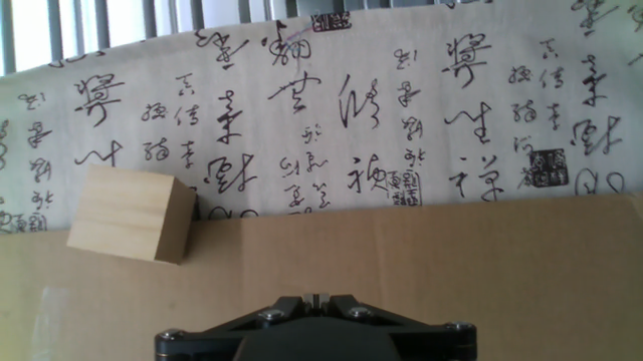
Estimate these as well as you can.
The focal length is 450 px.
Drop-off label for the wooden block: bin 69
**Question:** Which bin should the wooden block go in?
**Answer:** The wooden block should go in bin 69.

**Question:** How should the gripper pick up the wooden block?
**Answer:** Grip it firmly across opposite flat sides.

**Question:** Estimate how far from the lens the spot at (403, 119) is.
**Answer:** Approximately 0.381 m

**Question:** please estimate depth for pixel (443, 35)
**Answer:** Approximately 0.380 m

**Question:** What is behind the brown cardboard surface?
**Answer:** There is a white sheet covered in black East Asian calligraphy.

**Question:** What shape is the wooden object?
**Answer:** It is a rectangular block with flat faces and straight edges.

